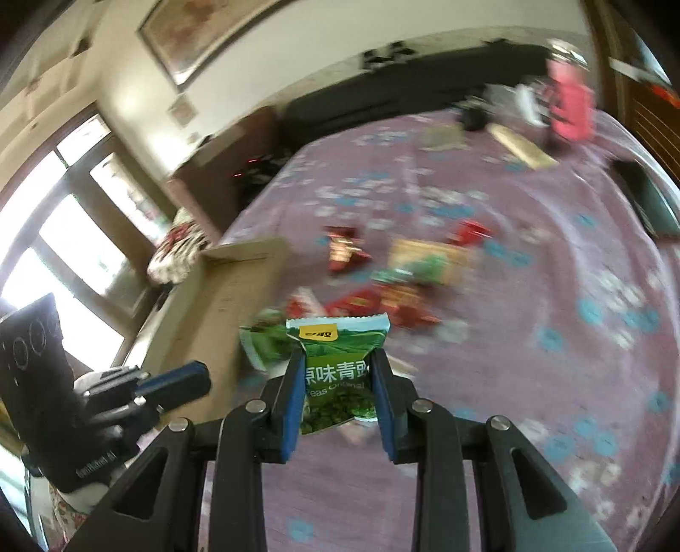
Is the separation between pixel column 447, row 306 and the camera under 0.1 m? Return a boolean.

False

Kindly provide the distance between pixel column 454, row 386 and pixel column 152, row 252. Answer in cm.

Around 339.4 cm

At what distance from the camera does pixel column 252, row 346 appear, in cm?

Around 25.0 cm

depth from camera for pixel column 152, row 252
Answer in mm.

Around 2564 mm

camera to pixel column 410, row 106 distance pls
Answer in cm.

Around 111.0 cm

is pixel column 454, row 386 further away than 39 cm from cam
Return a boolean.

False

